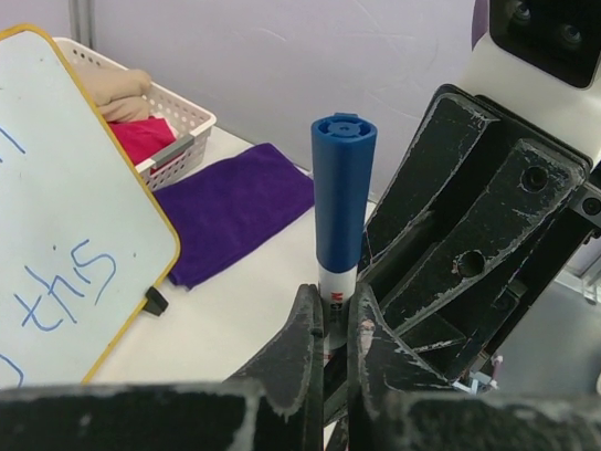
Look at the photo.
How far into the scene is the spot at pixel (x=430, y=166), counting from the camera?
6.3 in

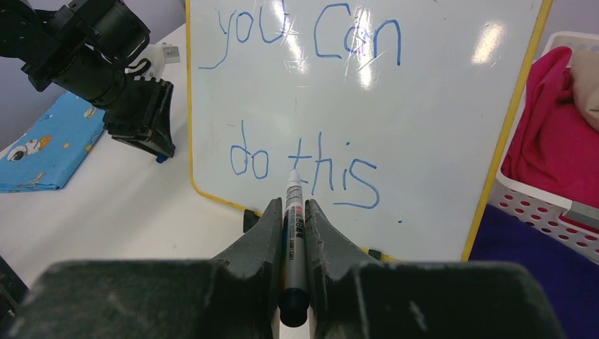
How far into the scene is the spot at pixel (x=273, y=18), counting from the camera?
12.2 in

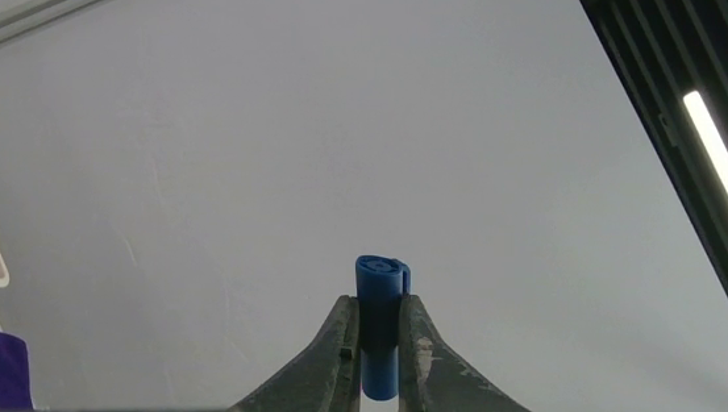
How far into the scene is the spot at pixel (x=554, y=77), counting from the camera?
33.3 in

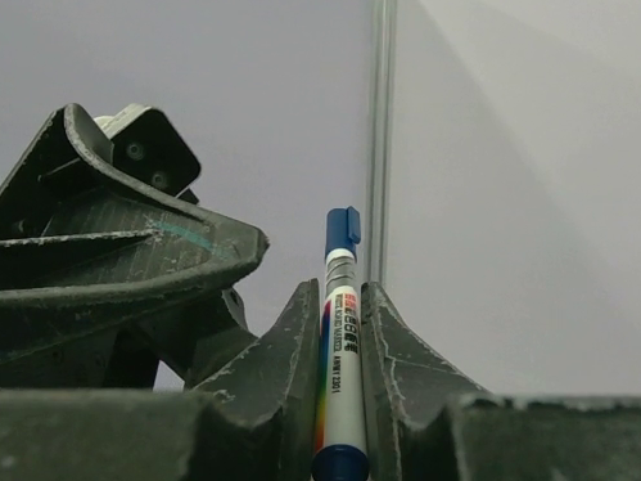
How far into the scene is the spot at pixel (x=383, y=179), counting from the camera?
38.6 in

